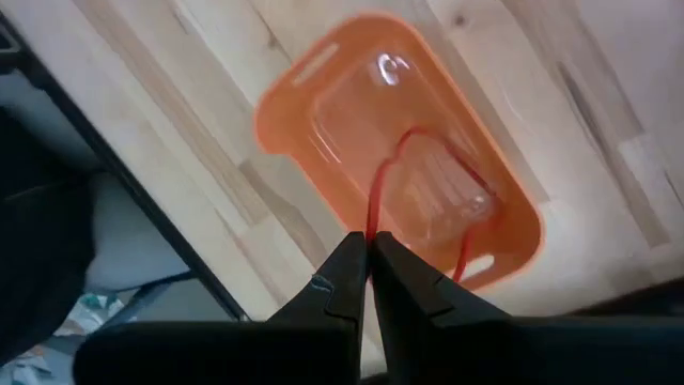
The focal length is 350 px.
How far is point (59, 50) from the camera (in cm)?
29.4
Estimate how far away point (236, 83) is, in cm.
25.6
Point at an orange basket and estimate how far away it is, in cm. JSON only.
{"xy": [369, 87], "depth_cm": 22.7}
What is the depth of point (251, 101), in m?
0.26
